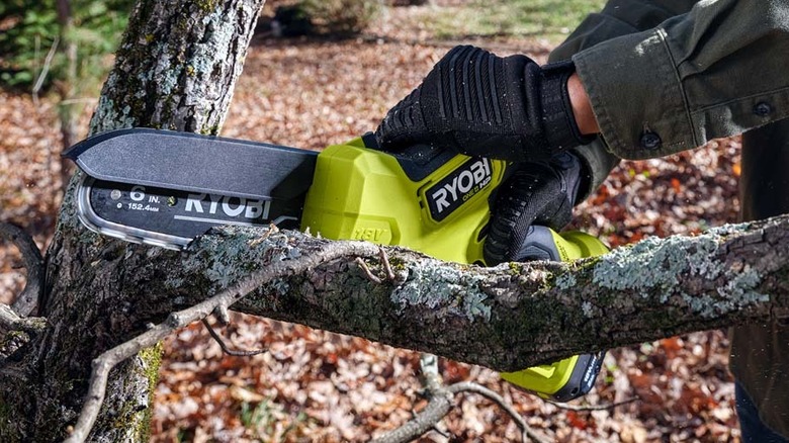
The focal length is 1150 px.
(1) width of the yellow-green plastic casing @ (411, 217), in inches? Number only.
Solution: 2.9
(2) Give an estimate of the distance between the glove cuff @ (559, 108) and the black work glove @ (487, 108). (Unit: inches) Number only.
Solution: 2.0
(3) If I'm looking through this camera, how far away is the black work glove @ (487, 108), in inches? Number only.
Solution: 31.3
